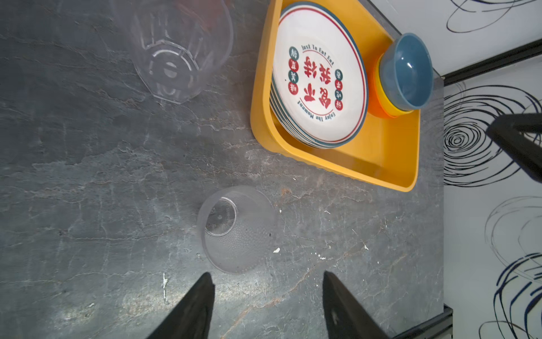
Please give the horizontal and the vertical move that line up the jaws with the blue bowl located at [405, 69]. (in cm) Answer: right 25.9 centimeters, up 8.9 centimeters
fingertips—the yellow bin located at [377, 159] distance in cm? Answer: around 40.9 centimeters
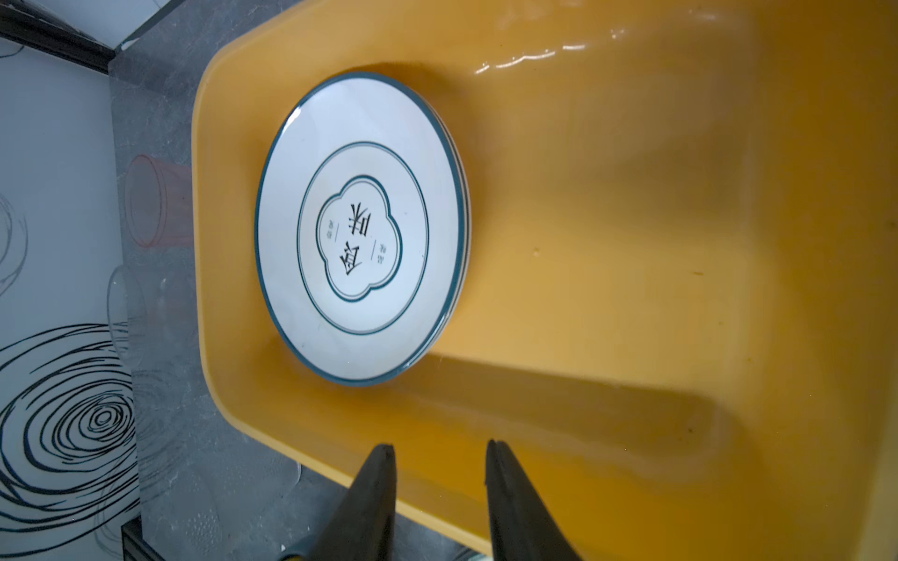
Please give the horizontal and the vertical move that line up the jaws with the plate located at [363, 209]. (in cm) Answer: left 5.2 centimeters, up 2.7 centimeters
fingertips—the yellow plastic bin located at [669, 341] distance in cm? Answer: around 13.4 centimeters
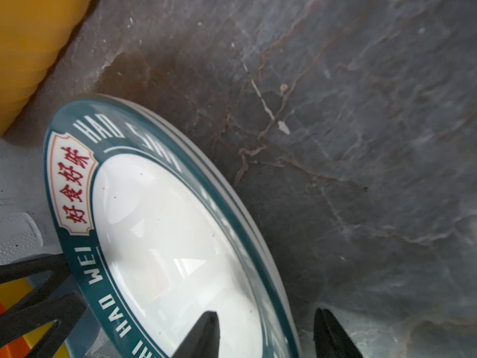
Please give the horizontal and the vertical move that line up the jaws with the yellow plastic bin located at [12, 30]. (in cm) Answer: left 10.9 centimeters, up 10.3 centimeters
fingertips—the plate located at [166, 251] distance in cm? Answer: around 7.2 centimeters
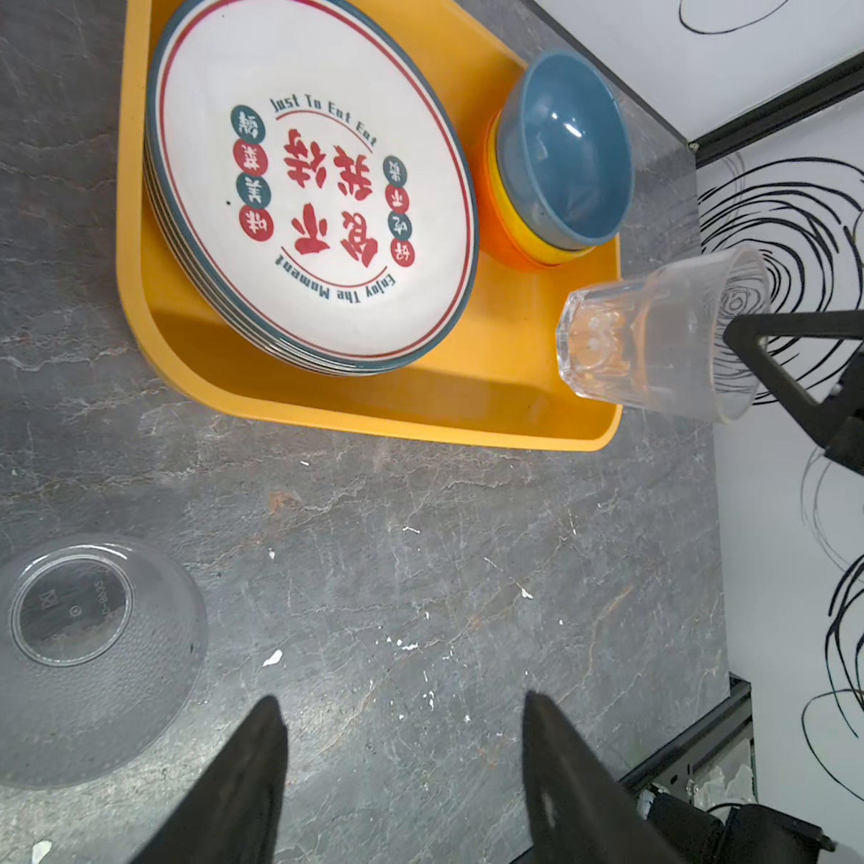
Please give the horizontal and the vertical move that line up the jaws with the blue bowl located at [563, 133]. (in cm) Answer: right 11.9 centimeters, up 11.6 centimeters
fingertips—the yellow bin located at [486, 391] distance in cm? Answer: around 31.4 centimeters
